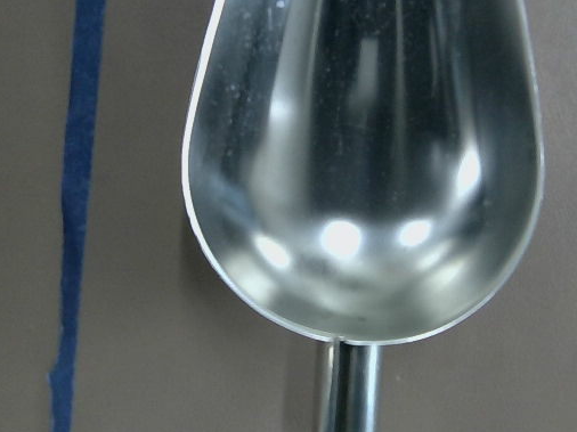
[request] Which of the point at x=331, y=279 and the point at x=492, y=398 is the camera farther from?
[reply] point at x=492, y=398
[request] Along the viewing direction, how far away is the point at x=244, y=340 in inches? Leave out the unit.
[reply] 7.6
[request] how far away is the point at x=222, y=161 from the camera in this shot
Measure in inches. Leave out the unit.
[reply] 6.5
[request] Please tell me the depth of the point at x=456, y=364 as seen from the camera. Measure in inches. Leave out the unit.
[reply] 7.7
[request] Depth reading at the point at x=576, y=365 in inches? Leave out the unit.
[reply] 7.7
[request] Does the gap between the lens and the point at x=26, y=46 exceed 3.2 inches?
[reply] yes
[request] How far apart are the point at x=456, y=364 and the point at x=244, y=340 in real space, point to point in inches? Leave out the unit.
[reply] 3.1
